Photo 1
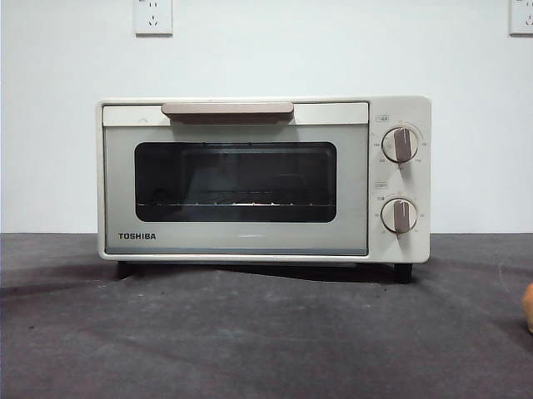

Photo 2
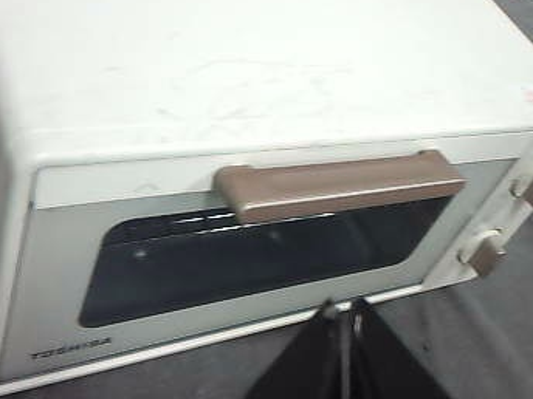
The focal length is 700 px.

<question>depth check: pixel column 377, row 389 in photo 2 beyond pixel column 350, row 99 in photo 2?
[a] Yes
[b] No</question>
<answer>[b]</answer>
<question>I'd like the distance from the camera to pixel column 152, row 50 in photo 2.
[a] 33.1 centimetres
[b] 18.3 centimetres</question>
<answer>[a]</answer>
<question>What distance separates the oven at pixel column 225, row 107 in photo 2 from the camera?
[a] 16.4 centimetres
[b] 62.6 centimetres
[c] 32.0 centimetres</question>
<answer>[c]</answer>
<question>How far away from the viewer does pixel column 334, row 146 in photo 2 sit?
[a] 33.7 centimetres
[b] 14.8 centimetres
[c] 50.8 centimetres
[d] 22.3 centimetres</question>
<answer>[a]</answer>
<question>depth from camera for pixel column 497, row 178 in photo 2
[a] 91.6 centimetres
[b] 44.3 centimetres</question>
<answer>[b]</answer>
